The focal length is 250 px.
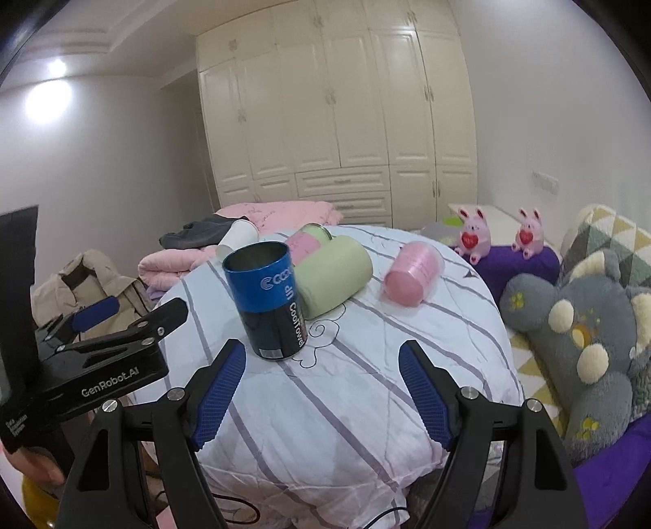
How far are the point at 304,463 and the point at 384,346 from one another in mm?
133

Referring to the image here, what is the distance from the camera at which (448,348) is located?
0.209 meters

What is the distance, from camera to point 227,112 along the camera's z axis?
1706 mm

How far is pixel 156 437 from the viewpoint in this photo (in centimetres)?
4.8

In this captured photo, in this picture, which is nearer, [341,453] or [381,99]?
[341,453]

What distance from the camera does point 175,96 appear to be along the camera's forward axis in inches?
78.80

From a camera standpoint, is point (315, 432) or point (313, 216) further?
point (313, 216)

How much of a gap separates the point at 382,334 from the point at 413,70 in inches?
79.27

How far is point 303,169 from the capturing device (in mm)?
1864

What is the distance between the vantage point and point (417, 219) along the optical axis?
6.270 ft

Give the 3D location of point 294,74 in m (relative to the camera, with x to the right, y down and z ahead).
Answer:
(-0.191, -1.536, 1.476)

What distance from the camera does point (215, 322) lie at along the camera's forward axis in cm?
29.3

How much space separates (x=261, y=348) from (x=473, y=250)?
23.97 inches

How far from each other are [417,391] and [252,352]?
0.192 meters

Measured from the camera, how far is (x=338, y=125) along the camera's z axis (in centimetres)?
164.6

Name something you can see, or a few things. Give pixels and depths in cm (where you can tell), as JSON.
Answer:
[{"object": "grey plush bear", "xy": [582, 338]}, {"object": "pink cup", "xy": [413, 271], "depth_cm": 26.5}, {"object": "pale green cup", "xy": [331, 281], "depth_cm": 27.5}]

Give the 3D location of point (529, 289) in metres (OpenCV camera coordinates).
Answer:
(0.567, 0.046, 0.492)
